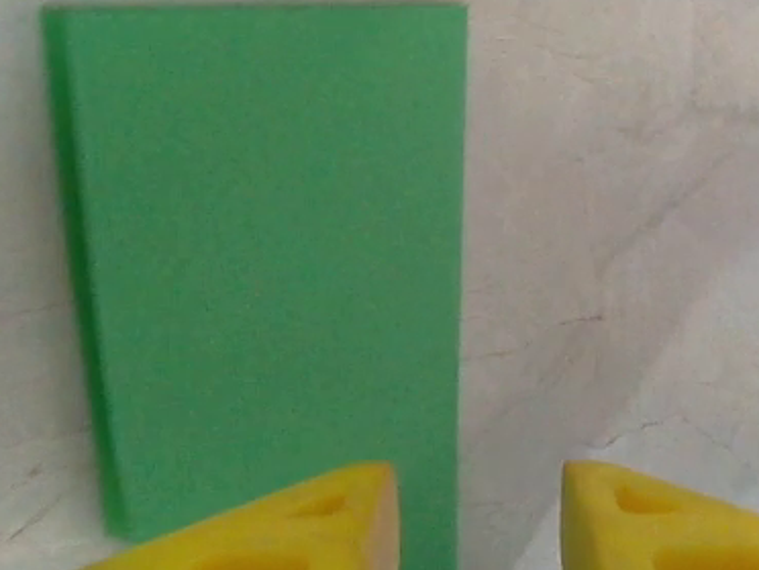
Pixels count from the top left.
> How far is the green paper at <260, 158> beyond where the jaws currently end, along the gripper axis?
8.3 centimetres
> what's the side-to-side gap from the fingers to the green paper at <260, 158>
left 4.4 centimetres
